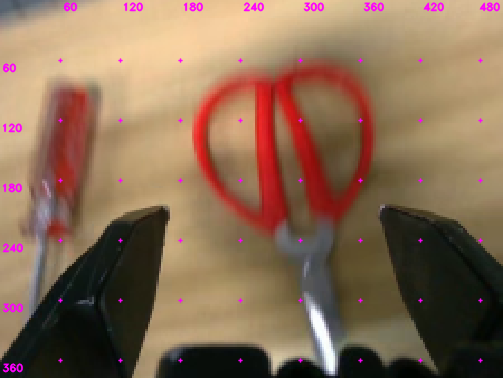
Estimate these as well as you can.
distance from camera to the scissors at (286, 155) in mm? 156 mm
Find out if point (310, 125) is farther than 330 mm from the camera no
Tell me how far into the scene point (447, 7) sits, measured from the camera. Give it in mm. 161 mm
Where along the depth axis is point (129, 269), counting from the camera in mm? 71 mm
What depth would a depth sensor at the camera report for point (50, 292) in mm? 62 mm
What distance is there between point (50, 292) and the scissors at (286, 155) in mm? 116 mm
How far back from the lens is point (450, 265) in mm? 70 mm
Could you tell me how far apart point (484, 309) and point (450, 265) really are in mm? 11 mm
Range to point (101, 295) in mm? 61 mm
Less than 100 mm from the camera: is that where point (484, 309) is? yes
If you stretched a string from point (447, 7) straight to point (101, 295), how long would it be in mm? 198 mm
